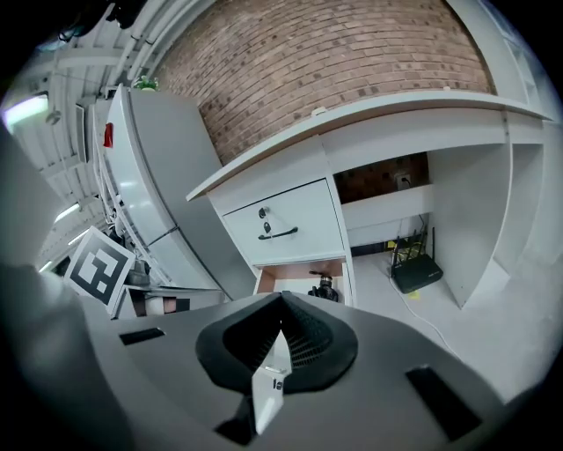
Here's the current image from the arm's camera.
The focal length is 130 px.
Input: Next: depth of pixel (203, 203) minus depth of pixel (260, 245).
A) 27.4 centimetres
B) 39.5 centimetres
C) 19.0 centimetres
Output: A
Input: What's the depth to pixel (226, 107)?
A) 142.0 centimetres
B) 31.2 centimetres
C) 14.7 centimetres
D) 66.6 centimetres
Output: D
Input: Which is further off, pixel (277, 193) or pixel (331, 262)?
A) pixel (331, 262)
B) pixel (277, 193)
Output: A
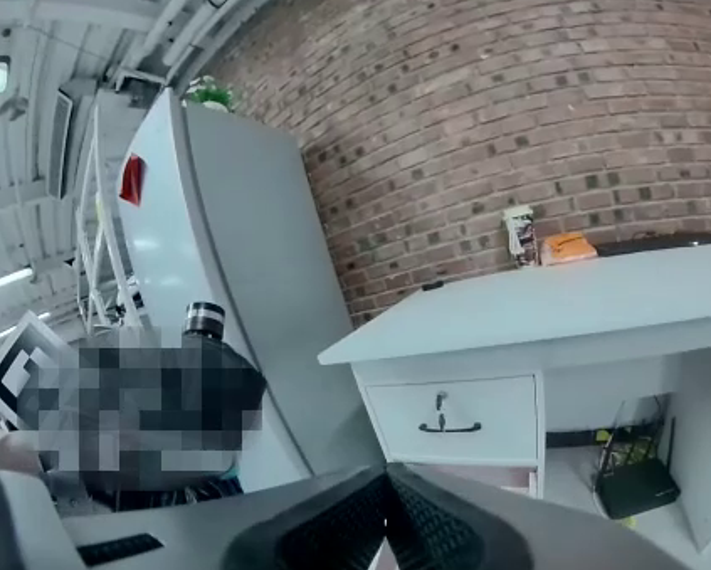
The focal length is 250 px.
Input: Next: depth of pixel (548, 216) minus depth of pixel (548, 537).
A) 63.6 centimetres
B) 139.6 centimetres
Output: A
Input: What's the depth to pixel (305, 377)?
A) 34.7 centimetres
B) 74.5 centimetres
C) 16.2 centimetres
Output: B
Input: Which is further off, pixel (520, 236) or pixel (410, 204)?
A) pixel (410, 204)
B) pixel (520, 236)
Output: A
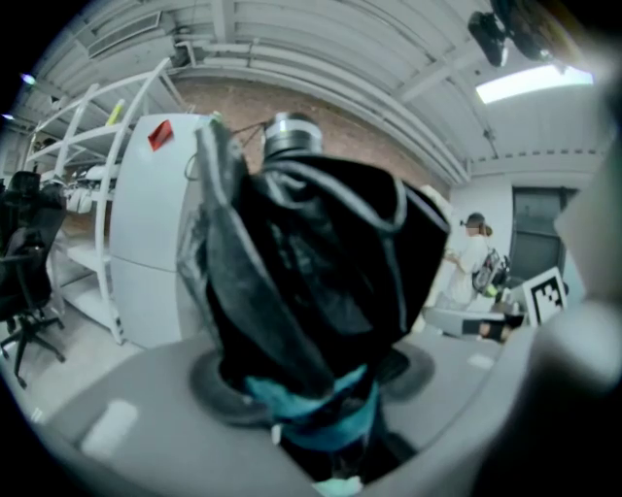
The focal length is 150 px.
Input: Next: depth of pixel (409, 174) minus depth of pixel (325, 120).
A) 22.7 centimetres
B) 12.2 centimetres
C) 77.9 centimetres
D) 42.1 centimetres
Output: D
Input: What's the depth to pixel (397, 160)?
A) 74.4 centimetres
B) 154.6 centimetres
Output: B
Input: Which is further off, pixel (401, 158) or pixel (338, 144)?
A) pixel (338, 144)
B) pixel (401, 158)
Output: B
